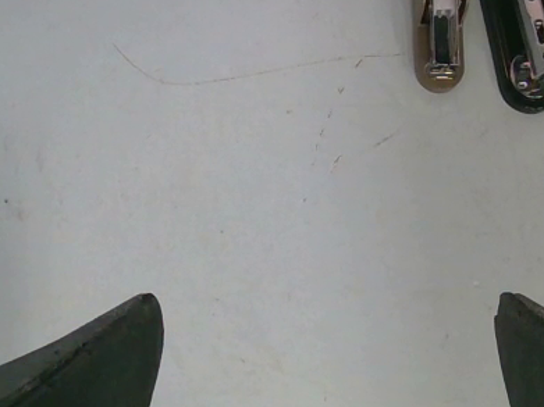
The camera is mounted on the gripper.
Point (21, 56): less than 9 inches from camera?
A. Yes
B. No
B.
Point (274, 309): less than 19 inches from camera?
A. No
B. Yes
B.
Point (84, 220): less than 20 inches from camera?
A. No
B. Yes
B.
Point (315, 263): less than 20 inches from camera?
A. No
B. Yes
B.
